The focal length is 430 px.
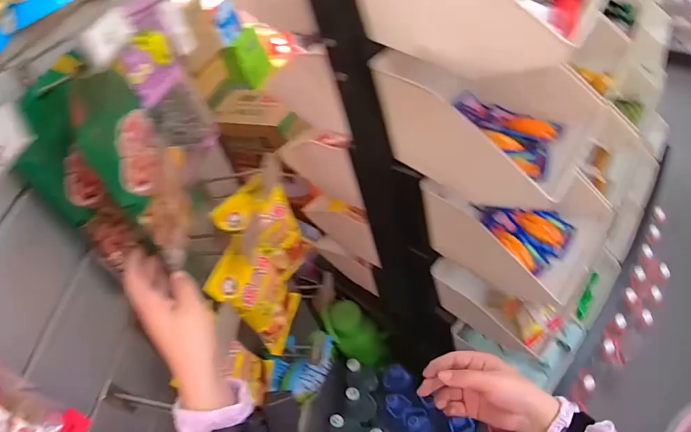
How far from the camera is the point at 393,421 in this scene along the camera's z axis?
114.5 centimetres

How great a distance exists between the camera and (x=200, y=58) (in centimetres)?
138.7

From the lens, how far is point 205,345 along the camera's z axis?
317mm

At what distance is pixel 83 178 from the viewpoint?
1.180ft

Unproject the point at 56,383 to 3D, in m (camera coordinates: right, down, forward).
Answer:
(-0.262, 0.170, 0.315)

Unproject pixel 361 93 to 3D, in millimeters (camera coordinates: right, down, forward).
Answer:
(24, -163, 561)

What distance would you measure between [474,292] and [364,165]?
0.334m

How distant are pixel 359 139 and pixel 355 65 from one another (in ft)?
0.444

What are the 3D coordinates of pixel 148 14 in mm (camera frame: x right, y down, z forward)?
(-259, -268, 483)

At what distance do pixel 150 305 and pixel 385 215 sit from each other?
0.523 m

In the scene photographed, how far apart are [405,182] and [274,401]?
410mm

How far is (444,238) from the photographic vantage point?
2.325 feet

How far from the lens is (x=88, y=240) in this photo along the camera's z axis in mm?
376

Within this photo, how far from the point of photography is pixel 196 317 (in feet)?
1.058

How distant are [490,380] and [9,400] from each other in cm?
43.0

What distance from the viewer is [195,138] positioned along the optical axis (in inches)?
22.61

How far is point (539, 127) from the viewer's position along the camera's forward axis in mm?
596
